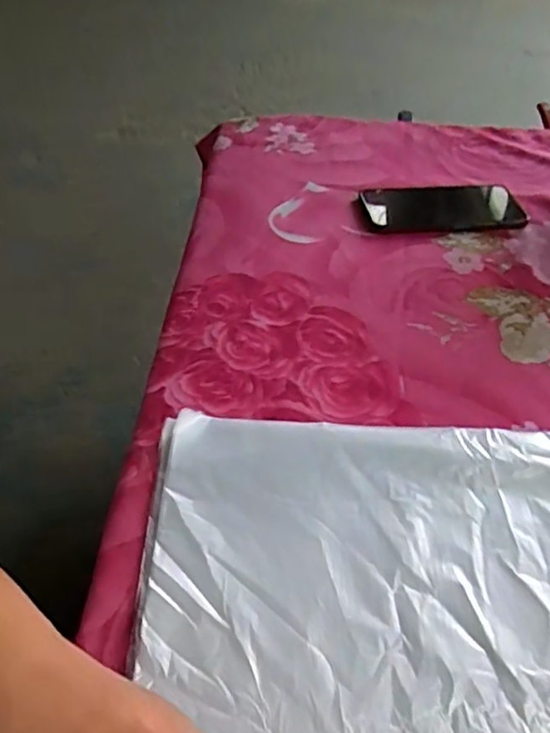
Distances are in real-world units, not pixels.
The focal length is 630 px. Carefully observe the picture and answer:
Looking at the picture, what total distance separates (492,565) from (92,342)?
1.060 meters

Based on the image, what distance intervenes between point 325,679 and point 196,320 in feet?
1.027

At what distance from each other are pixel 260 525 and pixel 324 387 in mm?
129

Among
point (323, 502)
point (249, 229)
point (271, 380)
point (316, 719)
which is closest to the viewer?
point (316, 719)

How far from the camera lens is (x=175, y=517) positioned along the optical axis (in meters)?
0.396

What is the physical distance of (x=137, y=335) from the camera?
1.305 metres

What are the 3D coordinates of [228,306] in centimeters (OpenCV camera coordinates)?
(-4.1, -5.3, 55.2)

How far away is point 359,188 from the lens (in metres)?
0.682

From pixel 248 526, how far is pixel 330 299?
0.238 m

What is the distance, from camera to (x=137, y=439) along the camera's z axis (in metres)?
0.452

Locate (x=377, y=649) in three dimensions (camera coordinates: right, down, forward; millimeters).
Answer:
(56, 155, 341)

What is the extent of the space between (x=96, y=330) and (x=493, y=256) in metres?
0.909

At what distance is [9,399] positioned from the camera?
1.256 m

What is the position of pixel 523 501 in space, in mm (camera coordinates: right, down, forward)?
(161, 88, 412)

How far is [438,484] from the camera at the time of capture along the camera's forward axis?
0.420 m

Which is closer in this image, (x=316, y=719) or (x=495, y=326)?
(x=316, y=719)

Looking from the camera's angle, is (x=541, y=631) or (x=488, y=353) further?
(x=488, y=353)

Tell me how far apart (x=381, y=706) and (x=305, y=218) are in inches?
17.98

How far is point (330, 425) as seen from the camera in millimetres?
450

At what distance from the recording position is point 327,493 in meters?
0.412

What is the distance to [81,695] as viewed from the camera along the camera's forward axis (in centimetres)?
22.8

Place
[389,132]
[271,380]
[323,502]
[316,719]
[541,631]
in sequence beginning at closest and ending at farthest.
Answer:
[316,719] < [541,631] < [323,502] < [271,380] < [389,132]
